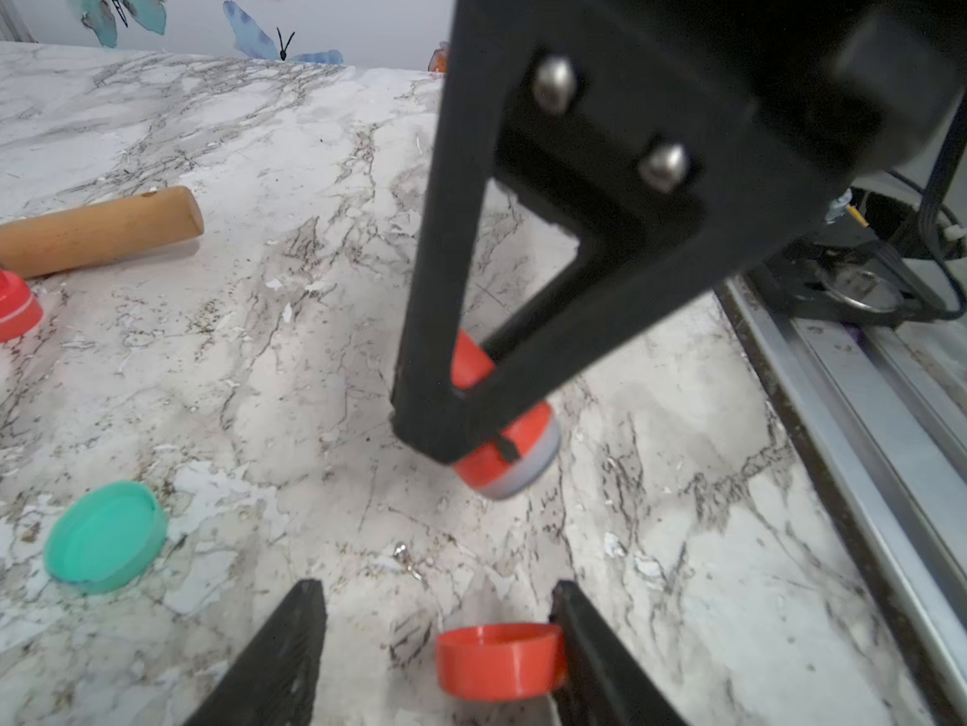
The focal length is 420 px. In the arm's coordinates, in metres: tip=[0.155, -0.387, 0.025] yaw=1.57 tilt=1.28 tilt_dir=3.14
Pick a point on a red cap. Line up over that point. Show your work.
Red cap: at (500, 660)
Going straight down, the gripper lands at: (429, 623)
Error right in the image ≈ 0.012 m
Error up in the image ≈ -0.015 m
Image right, in the arm's axes = (cos(yaw), sin(yaw)) = (cos(1.57), sin(1.57)) = (0.001, 1.000)
Image up, in the arm's axes = (-sin(yaw), cos(yaw)) = (-1.000, 0.001)
Move = error right × image right + error up × image up = 0.012 × (0.001, 1.000) + (-0.015) × (-1.000, 0.001) = (0.015, 0.012) m
Target = tip + move = (0.155, -0.387) + (0.015, 0.012) = (0.170, -0.375) m
Length of the move = √(0.015² + 0.012²) = 0.019 m
Lined up to begin with (within 0.02 m)? 0.019 < 0.02, so yes
